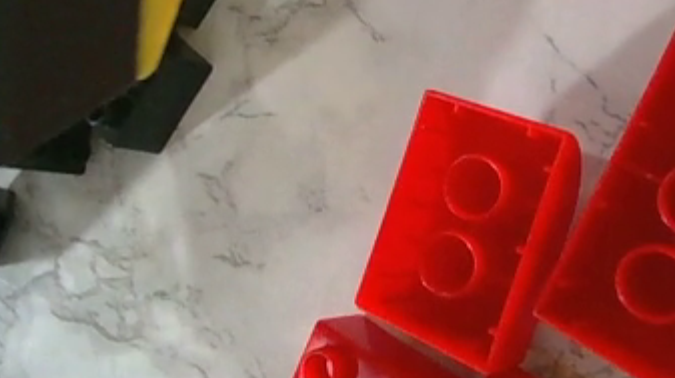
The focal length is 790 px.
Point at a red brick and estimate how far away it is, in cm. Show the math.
Location: (467, 229)
Edges: (434, 347), (512, 114)
Size in the image = sqrt((512 - 434)**2 + (347 - 114)**2) = 246 px
Physical size ~ 4.7 cm
Distance = focal length * physical size / size in the image = 790 * 4.7 / 246 = 15.1 cm
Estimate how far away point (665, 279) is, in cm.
13.5
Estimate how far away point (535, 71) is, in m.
0.174
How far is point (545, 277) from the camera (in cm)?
15.2
